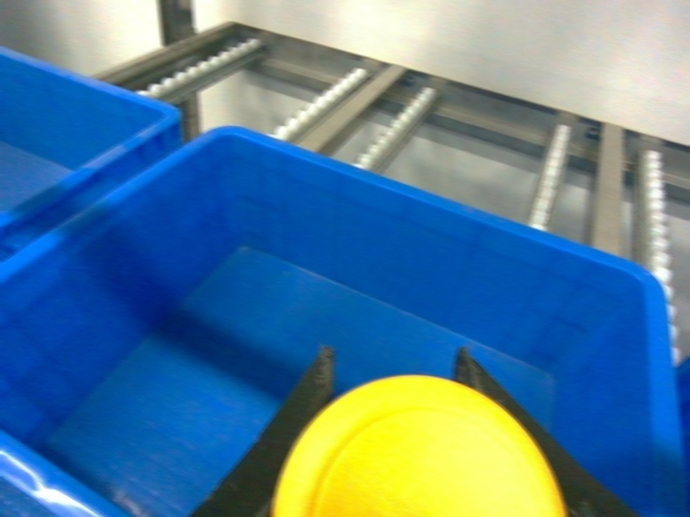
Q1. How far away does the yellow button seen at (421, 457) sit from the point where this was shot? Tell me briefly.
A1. Roughly 61 millimetres.

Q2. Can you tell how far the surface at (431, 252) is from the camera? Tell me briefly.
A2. Roughly 408 millimetres from the viewpoint.

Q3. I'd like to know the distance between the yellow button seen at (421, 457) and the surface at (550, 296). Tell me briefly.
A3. 361 millimetres

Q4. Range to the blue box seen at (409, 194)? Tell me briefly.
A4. 380 millimetres or so.

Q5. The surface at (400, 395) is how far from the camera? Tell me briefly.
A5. 67 millimetres.

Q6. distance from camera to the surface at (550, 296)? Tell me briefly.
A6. Depth: 381 millimetres.

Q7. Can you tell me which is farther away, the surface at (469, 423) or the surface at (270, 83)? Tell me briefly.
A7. Looks like the surface at (270, 83).

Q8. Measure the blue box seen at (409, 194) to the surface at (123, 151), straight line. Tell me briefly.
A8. Somewhere around 264 millimetres.

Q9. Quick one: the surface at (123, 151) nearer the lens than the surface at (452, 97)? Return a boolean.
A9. true

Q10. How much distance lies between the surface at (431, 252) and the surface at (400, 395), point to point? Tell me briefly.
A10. I'd say 349 millimetres.

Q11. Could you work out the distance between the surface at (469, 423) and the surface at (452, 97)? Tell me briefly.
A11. Approximately 971 millimetres.

